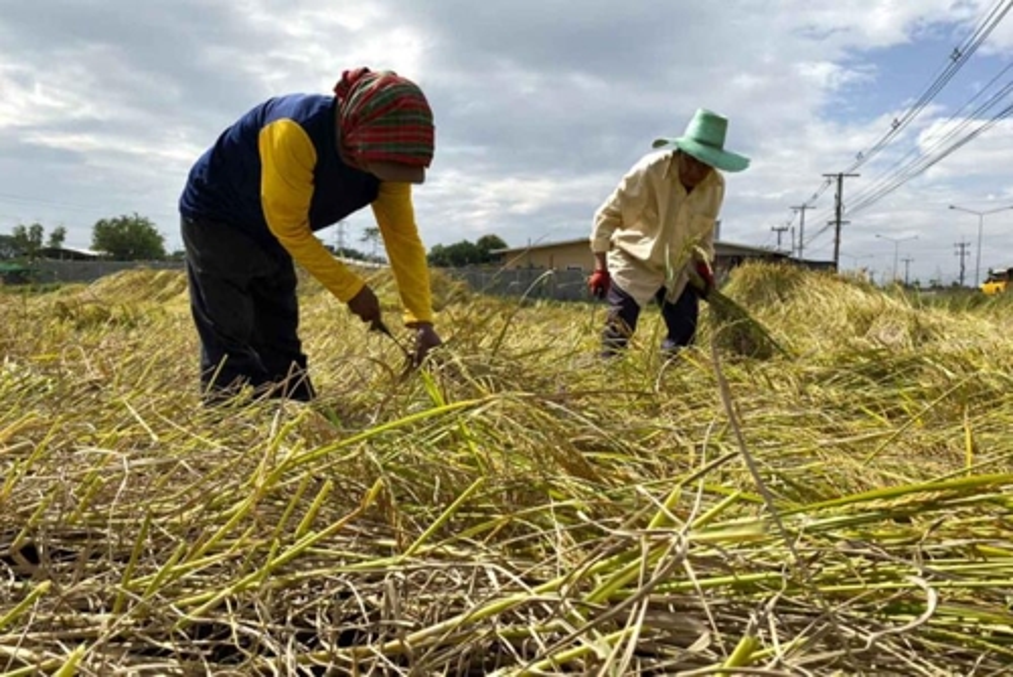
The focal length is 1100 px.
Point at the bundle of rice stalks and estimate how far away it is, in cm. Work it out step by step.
Location: (740, 329)
Endpoints: (708, 301), (772, 355)
Apparent size = √((772 − 708)² + (355 − 301)²) = 84 px
Real size ≈ 31.5 cm
Distance = focal length × real size / apparent size = 1100 × 31.5 / 84 = 412.5 cm
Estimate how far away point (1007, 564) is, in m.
1.71
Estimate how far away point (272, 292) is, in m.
3.44
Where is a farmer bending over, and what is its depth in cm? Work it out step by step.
Location: (286, 211)
Endpoints: (205, 398), (392, 73)
Apparent size = √((392 − 205)² + (398 − 73)²) = 375 px
Real size ≈ 106.2 cm
Distance = focal length × real size / apparent size = 1100 × 106.2 / 375 = 311.5 cm
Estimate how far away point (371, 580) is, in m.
1.79
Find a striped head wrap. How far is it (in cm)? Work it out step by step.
Location: (383, 118)
Endpoints: (339, 82), (432, 159)
Apparent size = √((432 − 339)² + (159 − 82)²) = 121 px
Real size ≈ 30.8 cm
Distance = focal length × real size / apparent size = 1100 × 30.8 / 121 = 280.0 cm
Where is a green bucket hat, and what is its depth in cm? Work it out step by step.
Location: (708, 142)
Endpoints: (659, 138), (748, 163)
Apparent size = √((748 − 659)² + (163 − 138)²) = 92 px
Real size ≈ 32.5 cm
Distance = focal length × real size / apparent size = 1100 × 32.5 / 92 = 388.6 cm
